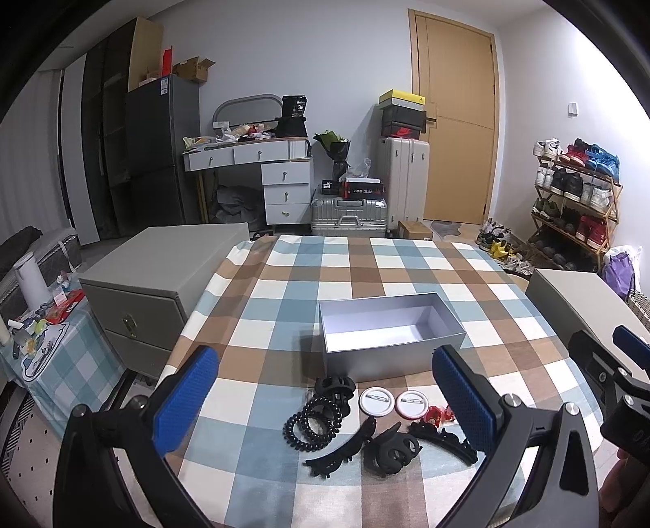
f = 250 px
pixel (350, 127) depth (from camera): 1.877 m
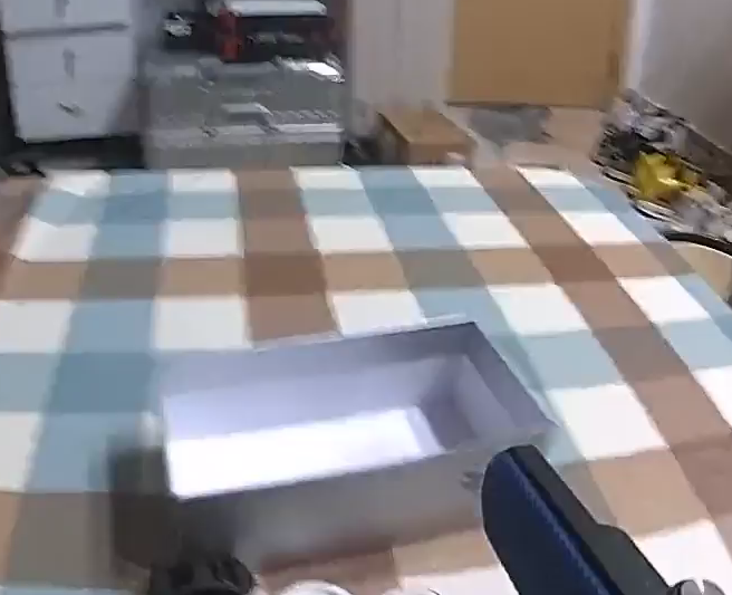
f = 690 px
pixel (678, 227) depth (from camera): 1.486 m
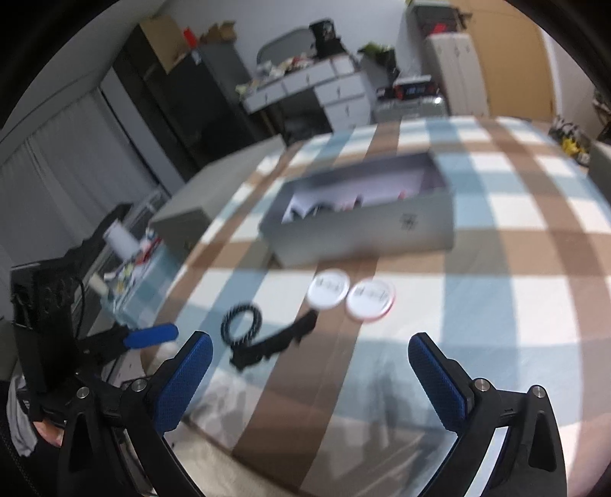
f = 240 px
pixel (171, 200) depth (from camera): 0.705 m
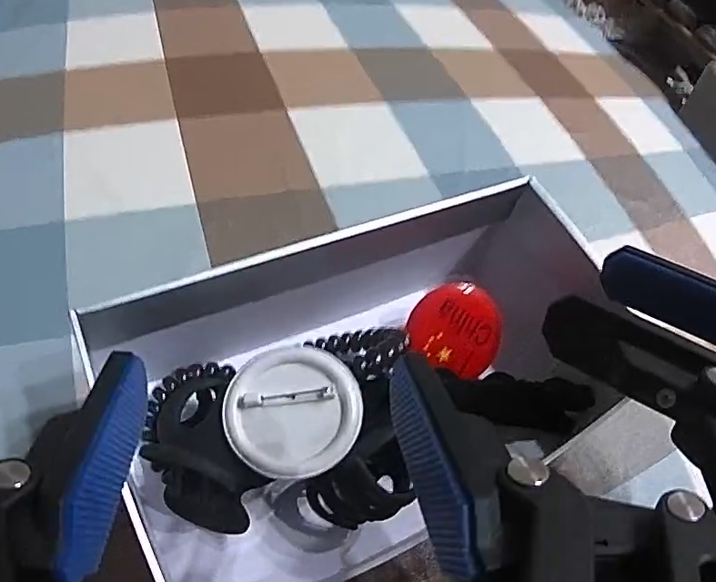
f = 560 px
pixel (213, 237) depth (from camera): 0.247 m
